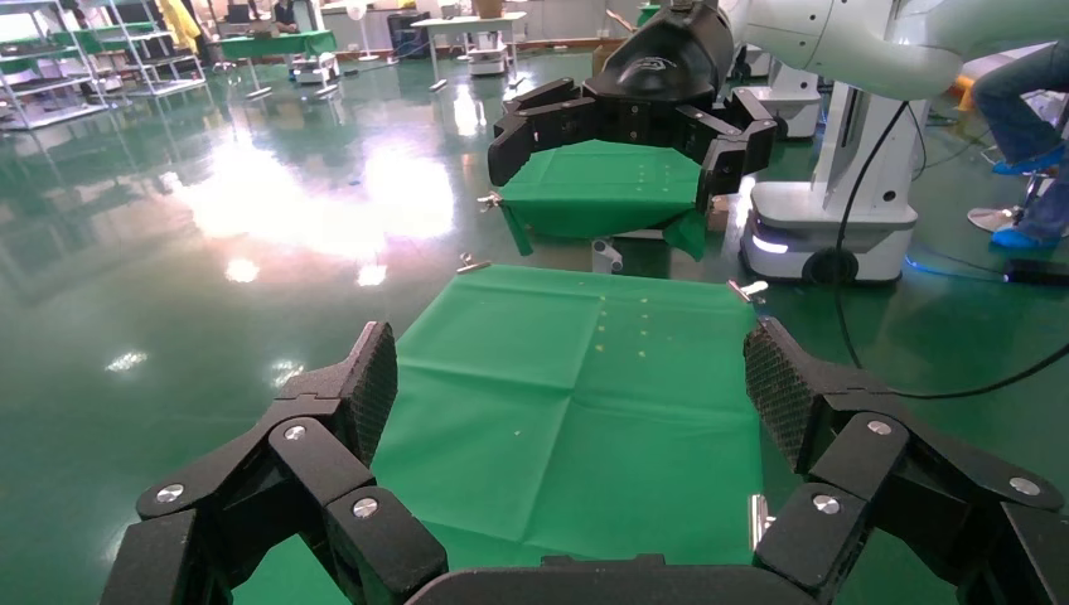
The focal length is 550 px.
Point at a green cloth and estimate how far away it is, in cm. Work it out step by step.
Pixel: (309, 43)
Opposite edges: (223, 50), (334, 41)
Size in pixels = sqrt((334 - 223)^2 + (50 - 41)^2) = 111 px
True size ≈ 140.2 cm
Depth = focal length * true size / size in pixels = 550 * 140.2 / 111 = 694.7 cm
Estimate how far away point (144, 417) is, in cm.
195.9
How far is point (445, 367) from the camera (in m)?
0.887
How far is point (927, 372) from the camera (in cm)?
182.5
